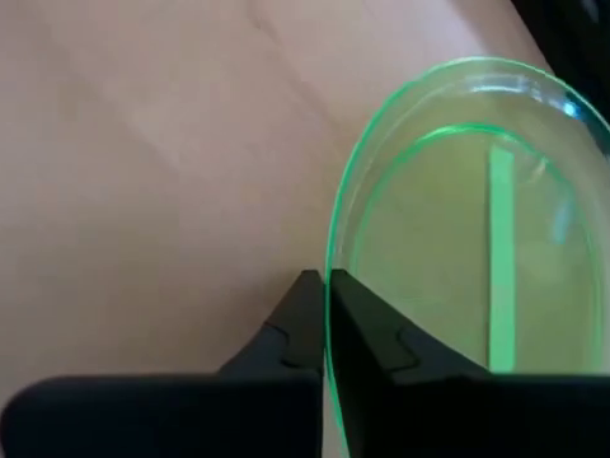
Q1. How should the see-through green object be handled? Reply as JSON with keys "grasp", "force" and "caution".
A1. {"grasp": "pinch the rim", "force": "gentle", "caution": "keep it level and avoid bending the thin edge"}

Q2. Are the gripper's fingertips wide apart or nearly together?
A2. The fingertips are nearly together.

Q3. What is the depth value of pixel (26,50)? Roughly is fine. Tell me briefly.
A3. 88 millimeters.

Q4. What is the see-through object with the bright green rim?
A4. It looks like a translucent green plate or shallow dish.

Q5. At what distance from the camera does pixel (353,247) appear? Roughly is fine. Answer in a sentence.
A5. That's 121 millimeters.

